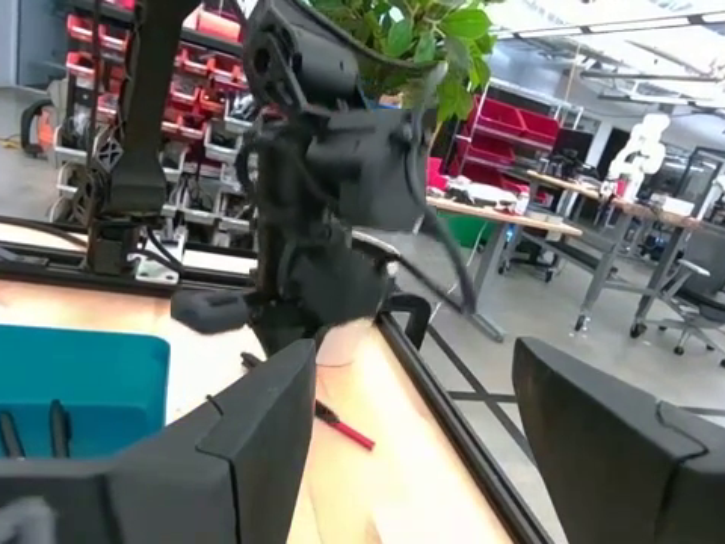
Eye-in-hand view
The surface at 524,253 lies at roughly 467 cm from the camera.
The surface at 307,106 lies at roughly 32 cm from the camera.
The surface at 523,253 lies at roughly 467 cm from the camera.
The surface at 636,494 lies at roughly 6 cm from the camera.
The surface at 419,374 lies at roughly 57 cm from the camera.
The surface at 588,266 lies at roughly 359 cm from the camera.
